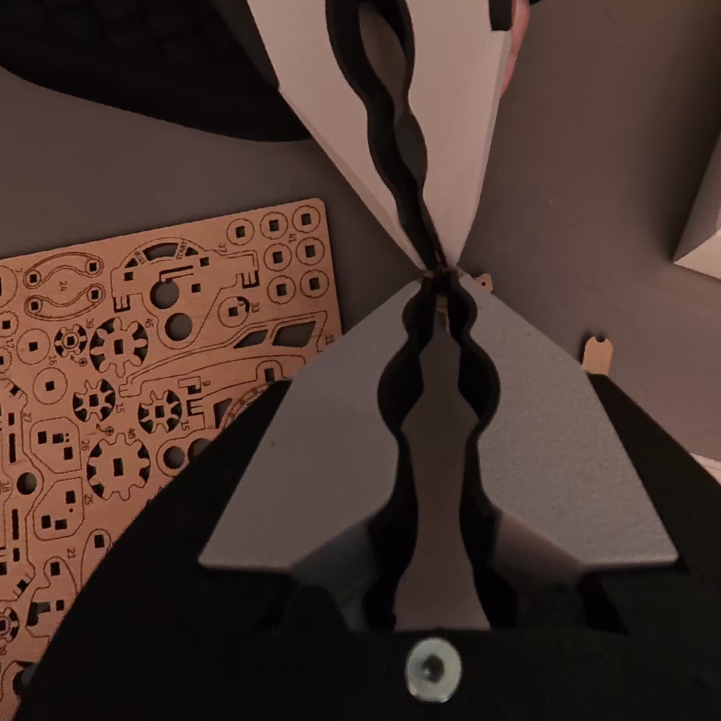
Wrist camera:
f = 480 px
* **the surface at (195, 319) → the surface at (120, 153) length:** 74 mm
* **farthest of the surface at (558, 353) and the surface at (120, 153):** the surface at (120, 153)
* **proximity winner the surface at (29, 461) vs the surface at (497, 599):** the surface at (497, 599)
